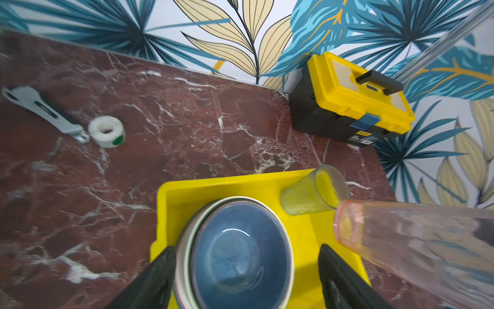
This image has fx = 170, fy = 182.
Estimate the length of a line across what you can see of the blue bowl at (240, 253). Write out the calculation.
True size ~ 14.2 cm
Edges: (190, 254), (292, 254)
Size in pixels = 292 - 190 = 102 px
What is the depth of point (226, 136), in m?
0.469
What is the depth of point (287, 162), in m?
0.509
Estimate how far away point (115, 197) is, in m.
0.323
